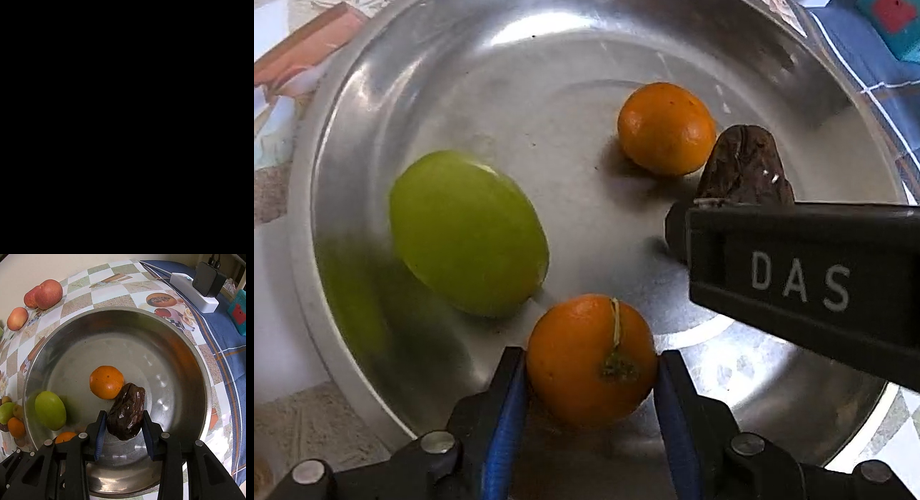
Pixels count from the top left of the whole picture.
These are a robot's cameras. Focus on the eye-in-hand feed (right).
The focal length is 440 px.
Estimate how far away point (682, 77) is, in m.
0.192
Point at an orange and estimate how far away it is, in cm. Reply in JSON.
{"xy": [590, 360], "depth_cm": 10.3}
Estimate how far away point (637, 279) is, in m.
0.152
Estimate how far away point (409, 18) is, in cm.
13.8
